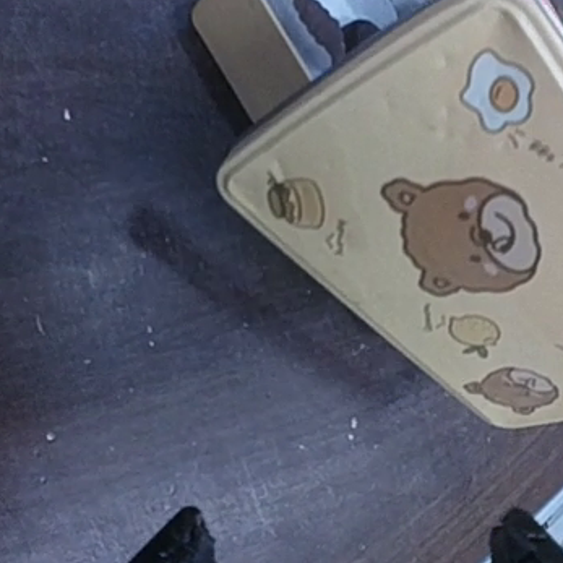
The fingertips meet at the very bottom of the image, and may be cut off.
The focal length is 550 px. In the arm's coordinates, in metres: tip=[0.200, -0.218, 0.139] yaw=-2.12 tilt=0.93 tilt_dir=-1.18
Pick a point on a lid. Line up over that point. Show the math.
Lid: at (455, 180)
Spot straight below the gripper: (143, 462)
Offset right in the image ≈ 0.047 m
Offset up in the image ≈ 0.088 m
Image right, in the arm's axes = (cos(yaw), sin(yaw)) = (cos(-2.12), sin(-2.12)) = (-0.522, -0.853)
Image up, in the arm's axes = (-sin(yaw), cos(yaw)) = (0.853, -0.522)
Move = offset right * image right + offset up * image up = 0.047 * (-0.522, -0.853) + 0.088 * (0.853, -0.522) = (0.051, -0.086) m
Target = tip + move = (0.200, -0.218) + (0.051, -0.086) = (0.251, -0.304) m
Length of the move = sqrt(0.051^2 + (-0.086)^2) = 0.100 m
Lined up before the move (within 0.02 m)? 0.100 >= 0.02, so no
